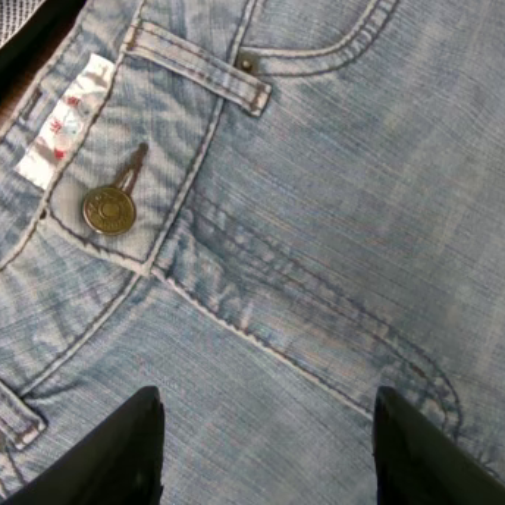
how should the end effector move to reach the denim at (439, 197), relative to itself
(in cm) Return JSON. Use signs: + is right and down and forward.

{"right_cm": 7.1, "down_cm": -0.1, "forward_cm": 11.7}

